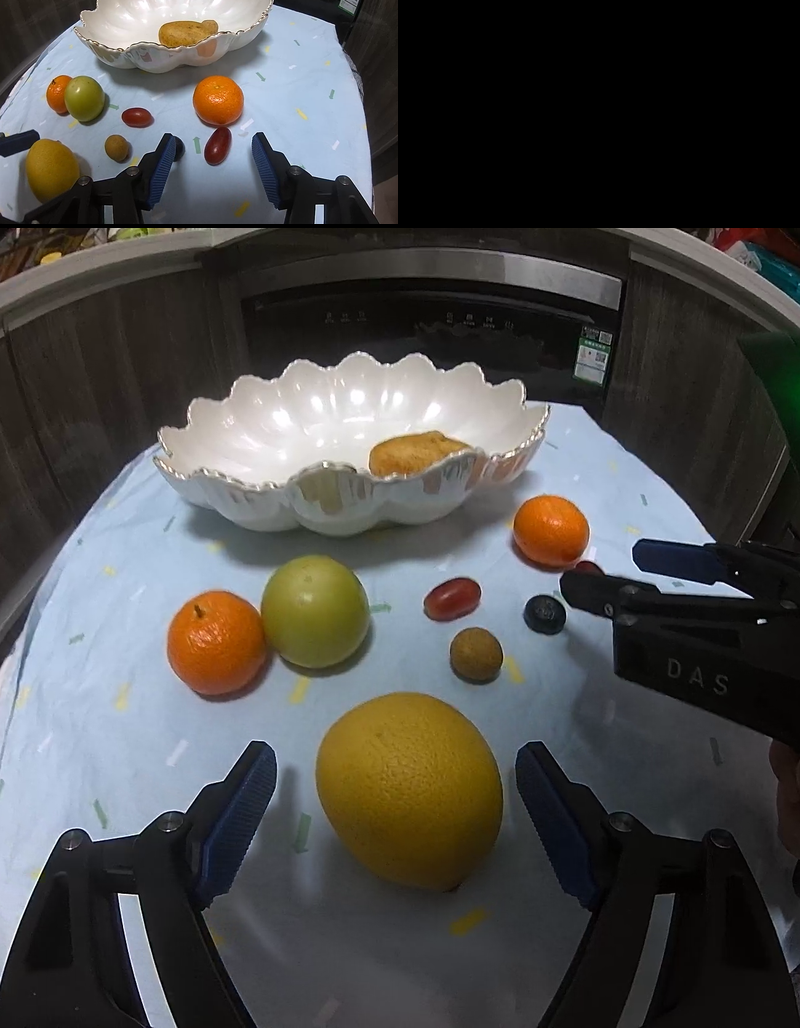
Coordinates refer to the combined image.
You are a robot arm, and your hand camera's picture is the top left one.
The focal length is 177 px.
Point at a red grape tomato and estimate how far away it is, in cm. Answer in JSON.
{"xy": [218, 145], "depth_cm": 13.1}
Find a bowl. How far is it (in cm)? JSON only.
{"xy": [142, 61], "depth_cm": 14.4}
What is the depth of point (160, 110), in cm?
17.0
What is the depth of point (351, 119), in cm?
15.2
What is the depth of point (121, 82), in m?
0.192
